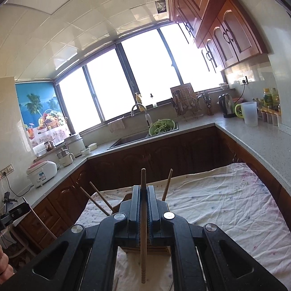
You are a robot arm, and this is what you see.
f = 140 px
Input: closer one? the spot at <92, 144> / the white dotted cloth @ <228, 202>
Output: the white dotted cloth @ <228, 202>
Input: What's the camera's distance to the spot at <198, 217>?
Output: 0.37 metres
Input: Who's farther from the camera here, the spot at <185, 65> or the wooden utensil holder @ <158, 250>?
Output: the spot at <185, 65>
